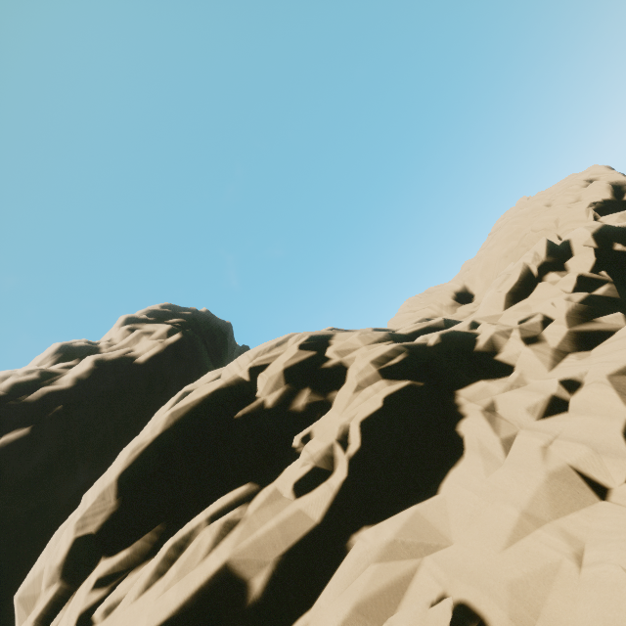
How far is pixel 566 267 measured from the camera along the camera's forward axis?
14961mm

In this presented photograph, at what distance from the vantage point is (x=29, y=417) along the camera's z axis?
23.5 metres

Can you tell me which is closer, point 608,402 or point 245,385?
point 608,402

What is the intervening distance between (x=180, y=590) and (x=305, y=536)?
3224 mm

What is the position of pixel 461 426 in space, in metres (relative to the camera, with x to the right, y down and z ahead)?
(4.69, 3.60, 9.90)

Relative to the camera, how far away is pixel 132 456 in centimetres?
1113

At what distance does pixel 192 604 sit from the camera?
732cm

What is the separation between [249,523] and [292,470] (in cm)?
184

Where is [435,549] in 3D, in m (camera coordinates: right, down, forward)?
(2.93, 5.64, 7.47)

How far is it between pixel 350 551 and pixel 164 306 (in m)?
44.8

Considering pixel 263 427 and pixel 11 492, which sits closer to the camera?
pixel 263 427

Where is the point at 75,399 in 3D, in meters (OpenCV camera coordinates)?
(-19.48, 7.11, 25.70)

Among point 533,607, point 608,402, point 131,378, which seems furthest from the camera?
point 131,378

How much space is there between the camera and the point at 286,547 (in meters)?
8.23

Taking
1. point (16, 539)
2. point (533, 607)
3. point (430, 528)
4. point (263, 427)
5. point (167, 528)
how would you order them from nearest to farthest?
point (533, 607) < point (430, 528) < point (167, 528) < point (263, 427) < point (16, 539)

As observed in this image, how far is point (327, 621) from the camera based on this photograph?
21.9 ft

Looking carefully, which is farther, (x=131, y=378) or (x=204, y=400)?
(x=131, y=378)

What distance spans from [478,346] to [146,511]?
13.2 metres

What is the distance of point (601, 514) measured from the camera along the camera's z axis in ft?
21.8

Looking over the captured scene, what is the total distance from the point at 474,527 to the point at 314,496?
418cm

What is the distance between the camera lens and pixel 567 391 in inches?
374

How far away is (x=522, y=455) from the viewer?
27.3ft

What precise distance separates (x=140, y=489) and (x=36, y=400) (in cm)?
2118
